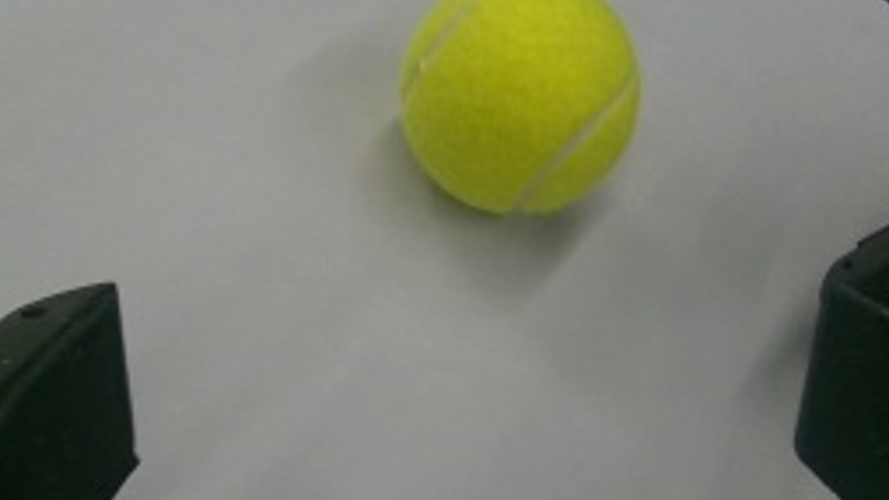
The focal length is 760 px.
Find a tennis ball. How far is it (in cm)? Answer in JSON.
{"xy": [523, 85], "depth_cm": 18.5}
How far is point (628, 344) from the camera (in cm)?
23.0
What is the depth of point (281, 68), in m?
0.238
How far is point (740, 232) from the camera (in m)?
0.262
